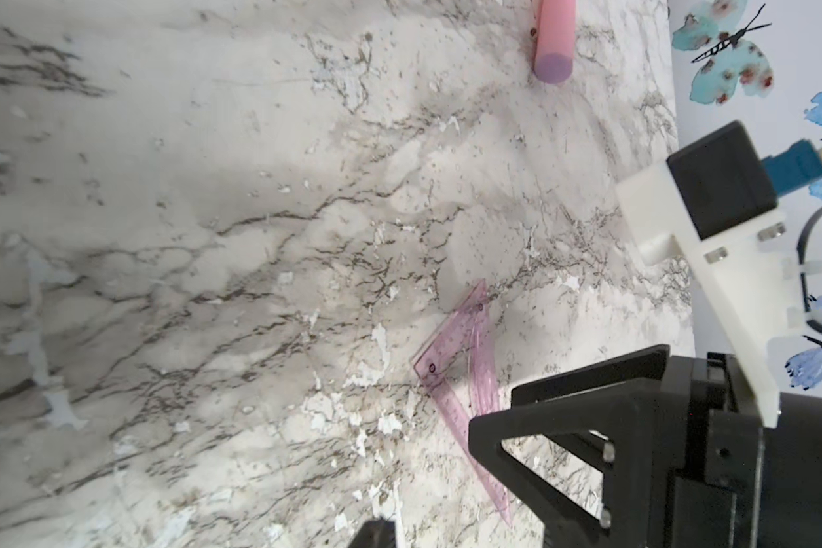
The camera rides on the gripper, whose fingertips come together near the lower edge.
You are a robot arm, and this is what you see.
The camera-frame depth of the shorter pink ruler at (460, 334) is two hundred thirty-four millimetres.
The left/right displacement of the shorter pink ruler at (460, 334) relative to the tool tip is four millimetres left.
